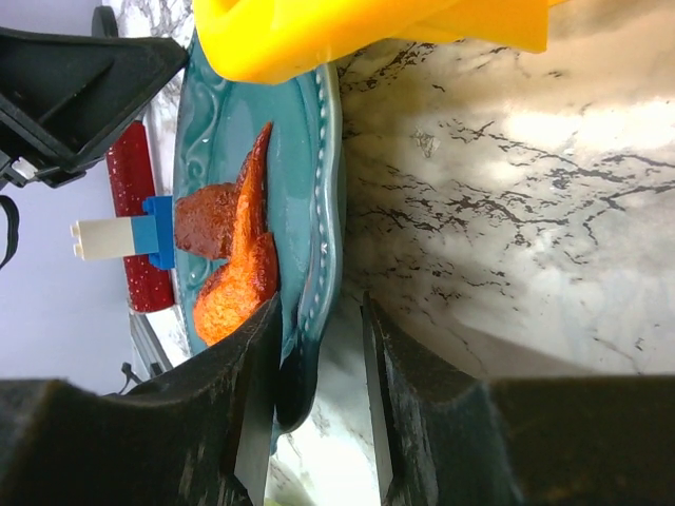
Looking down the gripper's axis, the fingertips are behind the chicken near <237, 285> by 0.017 metres.
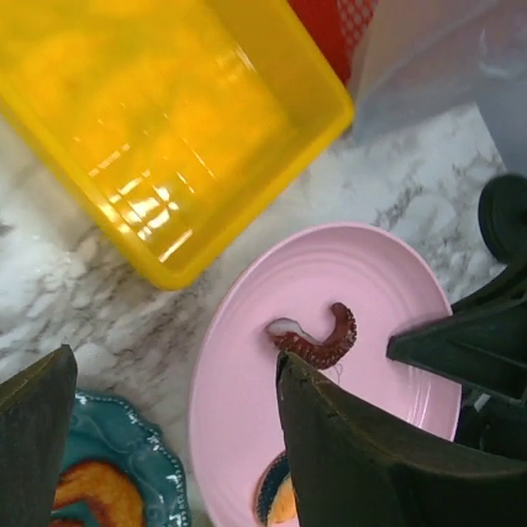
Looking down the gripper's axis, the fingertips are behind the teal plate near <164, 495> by 0.041 metres.
